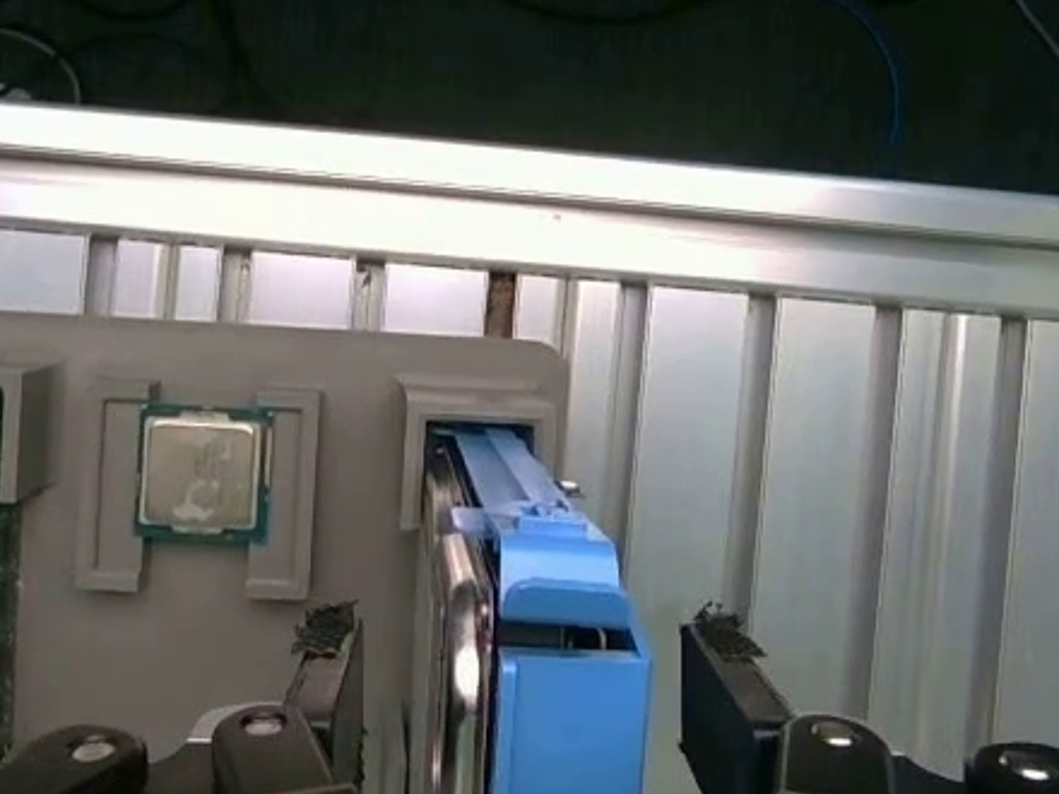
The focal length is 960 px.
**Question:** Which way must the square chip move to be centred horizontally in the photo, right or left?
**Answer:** right

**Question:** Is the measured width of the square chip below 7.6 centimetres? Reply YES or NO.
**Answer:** YES

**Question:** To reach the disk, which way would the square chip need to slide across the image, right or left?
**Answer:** right

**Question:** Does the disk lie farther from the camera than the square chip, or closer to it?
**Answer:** closer

